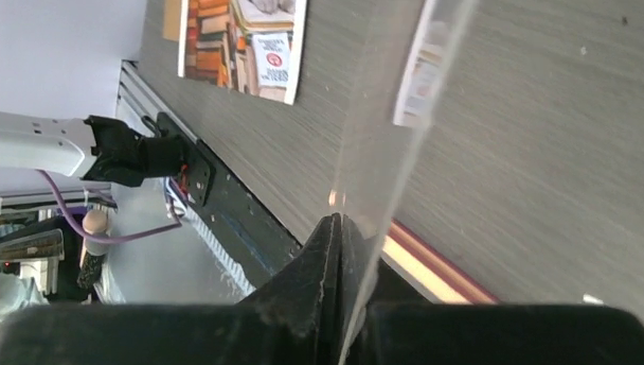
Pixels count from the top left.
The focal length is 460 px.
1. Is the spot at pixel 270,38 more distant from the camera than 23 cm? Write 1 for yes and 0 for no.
1
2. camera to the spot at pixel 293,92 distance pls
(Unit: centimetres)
50.7 cm
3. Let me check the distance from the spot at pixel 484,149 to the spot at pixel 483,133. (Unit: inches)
0.5 in
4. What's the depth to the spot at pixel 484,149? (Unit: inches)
13.6 in
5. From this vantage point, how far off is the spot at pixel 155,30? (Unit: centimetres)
78.6 cm
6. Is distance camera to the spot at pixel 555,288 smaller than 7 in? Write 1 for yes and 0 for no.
0
